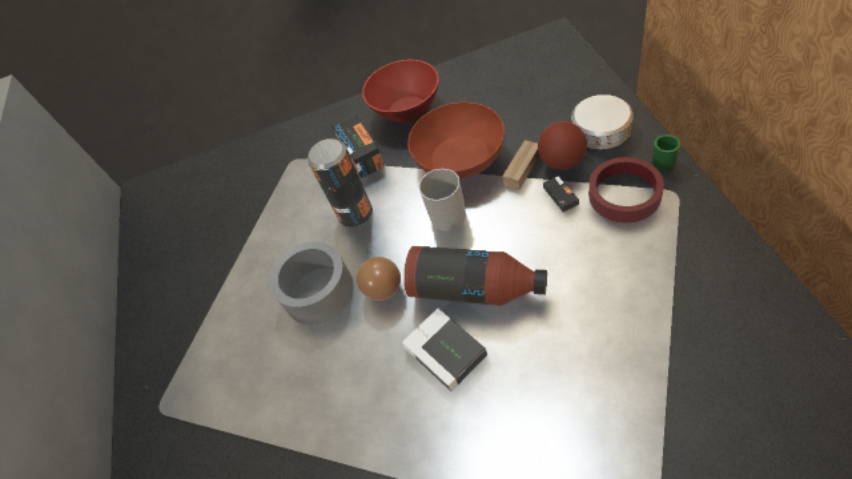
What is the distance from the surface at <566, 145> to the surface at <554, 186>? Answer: 6 centimeters
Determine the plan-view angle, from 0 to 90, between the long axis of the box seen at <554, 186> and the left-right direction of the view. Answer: 66°
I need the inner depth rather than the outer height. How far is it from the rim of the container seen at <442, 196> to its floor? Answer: 7 centimeters
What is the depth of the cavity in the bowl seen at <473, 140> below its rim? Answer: 4 centimeters
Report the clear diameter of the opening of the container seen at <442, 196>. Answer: 5 centimeters
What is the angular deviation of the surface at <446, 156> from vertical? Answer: 90°
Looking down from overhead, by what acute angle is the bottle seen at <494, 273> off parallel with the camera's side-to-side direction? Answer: 13°
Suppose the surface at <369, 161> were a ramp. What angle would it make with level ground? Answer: 89°
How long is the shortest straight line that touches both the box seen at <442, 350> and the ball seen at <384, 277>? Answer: 6 centimeters
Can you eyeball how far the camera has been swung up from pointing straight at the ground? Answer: 37°
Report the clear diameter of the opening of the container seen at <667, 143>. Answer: 3 centimeters
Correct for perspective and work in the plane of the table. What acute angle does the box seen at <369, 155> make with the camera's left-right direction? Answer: 63°
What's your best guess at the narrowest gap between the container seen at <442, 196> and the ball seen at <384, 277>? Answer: 9 centimeters
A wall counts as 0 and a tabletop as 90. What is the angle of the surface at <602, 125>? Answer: 88°
